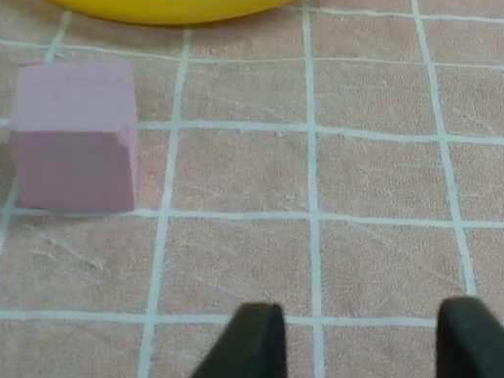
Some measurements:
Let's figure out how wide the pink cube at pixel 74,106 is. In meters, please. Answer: Best guess: 0.036 meters.
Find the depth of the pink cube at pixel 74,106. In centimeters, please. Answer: I'd estimate 26.4 centimeters.
